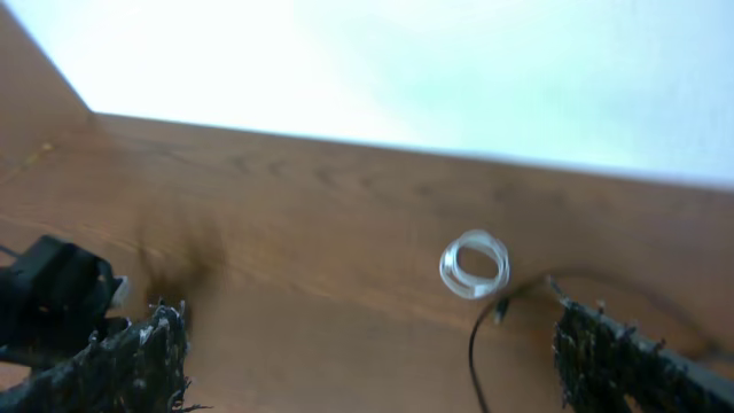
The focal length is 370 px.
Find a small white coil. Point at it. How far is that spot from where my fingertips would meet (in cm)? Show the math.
Where the fingertips would meet: pixel (362, 341), depth ≈ 9.5 cm
Small white coil: pixel (473, 287), depth ≈ 55.2 cm
Forward = object depth - fingertip depth = 55.2 - 9.5 = 45.7 cm
Right of the fingertips ≈ 16.3 cm
Down from the fingertips ≈ 8.8 cm
Distance = √(forward² + right² + down²) = √(45.7² + 16.3² + 8.8²) = 49.3 cm
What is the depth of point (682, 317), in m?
0.49
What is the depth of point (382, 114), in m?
0.70
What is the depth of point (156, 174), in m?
0.80
